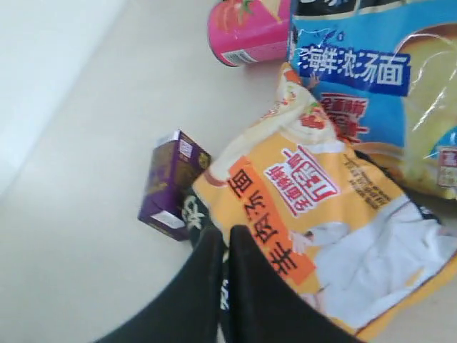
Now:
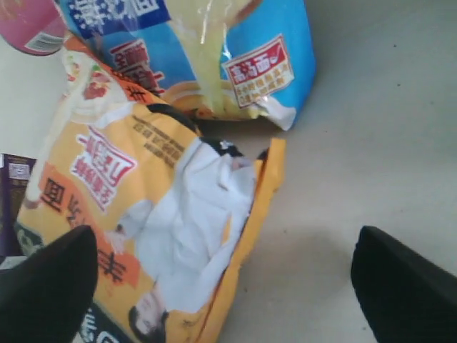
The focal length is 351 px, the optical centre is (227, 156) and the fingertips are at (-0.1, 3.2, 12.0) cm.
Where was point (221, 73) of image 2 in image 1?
[432, 152]
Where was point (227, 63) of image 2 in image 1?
[444, 147]
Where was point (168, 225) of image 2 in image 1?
[360, 250]
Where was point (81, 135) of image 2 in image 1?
[288, 149]
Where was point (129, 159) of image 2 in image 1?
[335, 186]
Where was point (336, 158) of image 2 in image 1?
out of view
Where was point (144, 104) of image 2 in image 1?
[351, 149]
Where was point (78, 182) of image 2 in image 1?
[269, 183]
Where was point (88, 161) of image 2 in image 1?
[286, 172]
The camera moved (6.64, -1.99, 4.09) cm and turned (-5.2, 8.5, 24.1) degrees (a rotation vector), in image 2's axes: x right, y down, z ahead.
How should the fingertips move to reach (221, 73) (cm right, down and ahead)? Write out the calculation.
In image 1: (432, 152)
Lens distortion: small
Without the rotation = (432, 152) rotated by (5.2, -8.5, -24.1) degrees = (347, 54)
Shift in x = 347 - 221 = 126 px
Pixels from centre = 347 - 227 = 120 px
Depth = (focal length * move right - pixels from centre * move ahead) / shift = (351 * 6.64 - 120 * 4.09) / 126 = (2330.64 - 490.8) / 126 = 1839.84 / 126 = 14.6 cm
Right of the camera = (x - centre x) * depth / focal length = (221 - 227) * 14.6 / 351 = -0.2 cm
Down from the camera = (y - centre y) * depth / focal length = (73 - 156) * 14.6 / 351 = -3.5 cm
Offset = (right, down, depth) - fingertips = (-0.2, -3.5, 14.6) - (-0.1, 3.2, 12.0) = (-0.1, -6.7, 2.6) cm
If I closed now, would that point be between the fingertips? no
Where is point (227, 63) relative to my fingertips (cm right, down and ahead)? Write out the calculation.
In image 1: (444, 147)
Lens distortion: small
Without the rotation = (444, 147) rotated by (5.2, -8.5, -24.1) degrees = (355, 45)
Shift in x = 355 - 227 = 128 px
Pixels from centre = 355 - 227 = 128 px
Depth = (focal length * move right - pixels from centre * move ahead) / shift = (351 * 6.64 - 128 * 4.09) / 128 = (2330.64 - 523.52) / 128 = 1807.12 / 128 = 14.1 cm
Right of the camera = (x - centre x) * depth / focal length = (227 - 227) * 14.1 / 351 = 0.0 cm
Down from the camera = (y - centre y) * depth / focal length = (63 - 156) * 14.1 / 351 = -3.7 cm
Offset = (right, down, depth) - fingertips = (0.0, -3.7, 14.1) - (-0.1, 3.2, 12.0) = (0.1, -6.9, 2.1) cm
If I closed now, would that point be between the fingertips? no
